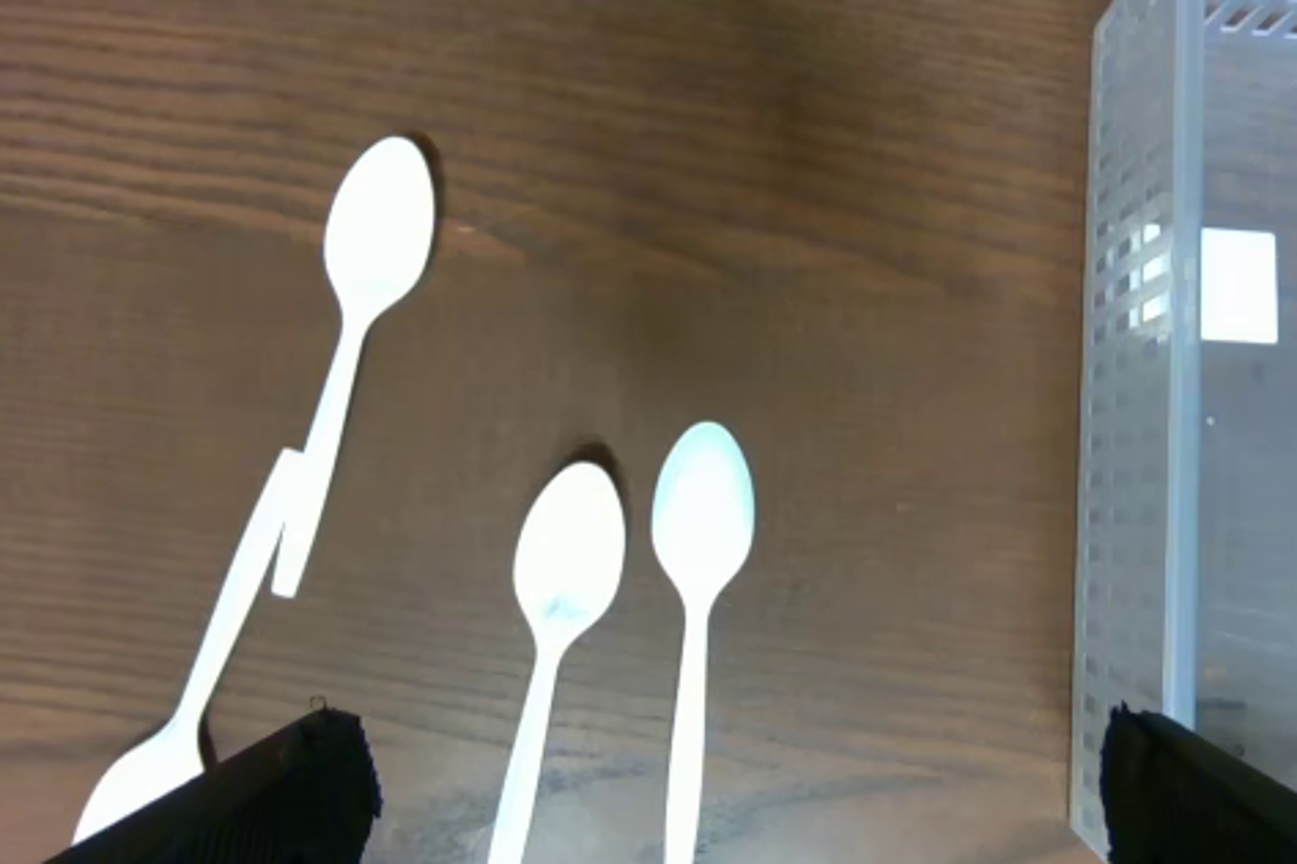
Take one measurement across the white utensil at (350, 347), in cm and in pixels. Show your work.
True span ≈ 17.2 cm
Edges: (288, 597), (403, 137)
Span in pixels = sqrt((403 - 288)^2 + (597 - 137)^2) = 474 px
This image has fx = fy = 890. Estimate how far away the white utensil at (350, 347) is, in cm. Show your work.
Distance = focal length * true span / span in pixels = 890 * 17.2 / 474 = 32.3 cm
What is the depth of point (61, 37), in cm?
32.8
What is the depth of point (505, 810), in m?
0.318
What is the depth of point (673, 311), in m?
0.337
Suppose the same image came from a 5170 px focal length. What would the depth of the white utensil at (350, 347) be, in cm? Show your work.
Distance = focal length * true span / span in pixels = 5170 * 17.2 / 474 = 187.6 cm
